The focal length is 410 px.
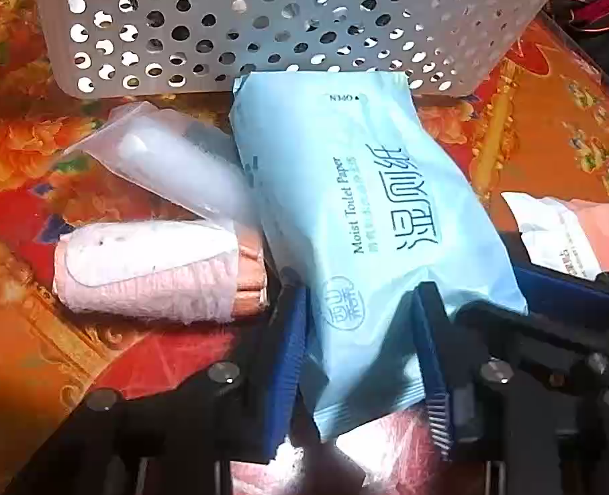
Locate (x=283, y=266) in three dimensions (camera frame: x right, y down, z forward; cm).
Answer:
(-0.7, 0.6, 13.6)

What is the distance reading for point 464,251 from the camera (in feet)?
0.445

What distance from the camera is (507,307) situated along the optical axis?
0.128 metres

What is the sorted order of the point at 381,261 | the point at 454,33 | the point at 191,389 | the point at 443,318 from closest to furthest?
the point at 191,389 < the point at 443,318 < the point at 381,261 < the point at 454,33

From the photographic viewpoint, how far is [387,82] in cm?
17.6

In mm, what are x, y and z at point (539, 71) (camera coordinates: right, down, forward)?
(235, -173, 339)

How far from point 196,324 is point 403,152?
102 millimetres

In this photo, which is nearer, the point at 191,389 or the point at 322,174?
the point at 191,389

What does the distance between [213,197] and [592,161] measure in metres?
0.301

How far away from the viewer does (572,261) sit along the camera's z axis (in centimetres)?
15.4

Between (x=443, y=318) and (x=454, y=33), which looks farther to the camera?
(x=454, y=33)

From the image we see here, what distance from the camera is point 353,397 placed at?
4.60 inches

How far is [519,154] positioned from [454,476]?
0.695 feet

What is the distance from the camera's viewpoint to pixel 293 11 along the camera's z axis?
158 mm

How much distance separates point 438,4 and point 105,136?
0.162m

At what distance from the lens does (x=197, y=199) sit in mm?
152

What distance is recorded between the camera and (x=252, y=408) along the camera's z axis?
7.8 cm

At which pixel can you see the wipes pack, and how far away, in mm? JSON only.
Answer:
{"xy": [362, 224], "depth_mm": 130}
